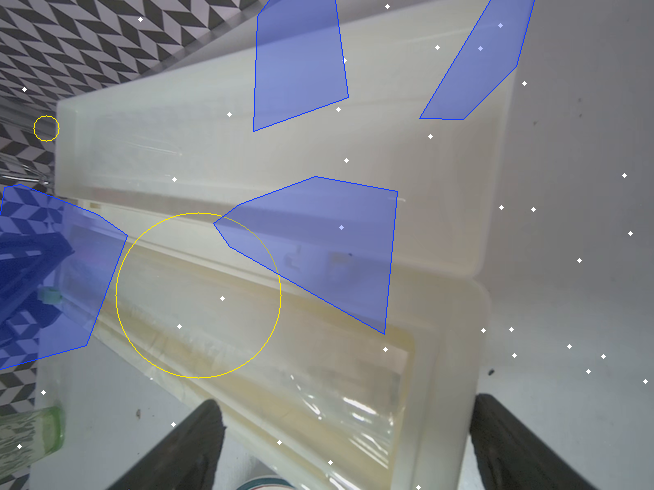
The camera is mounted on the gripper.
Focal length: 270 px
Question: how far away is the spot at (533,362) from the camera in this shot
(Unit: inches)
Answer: Approximately 5.8 inches.

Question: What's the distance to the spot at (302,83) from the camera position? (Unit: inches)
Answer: Approximately 5.4 inches.

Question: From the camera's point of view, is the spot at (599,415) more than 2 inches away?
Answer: Yes.

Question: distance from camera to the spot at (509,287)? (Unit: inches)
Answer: Approximately 6.1 inches.

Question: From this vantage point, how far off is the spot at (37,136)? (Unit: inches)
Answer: Approximately 19.6 inches.

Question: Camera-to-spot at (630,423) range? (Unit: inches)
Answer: Approximately 5.1 inches.

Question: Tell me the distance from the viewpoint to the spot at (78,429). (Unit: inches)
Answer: Approximately 14.2 inches.

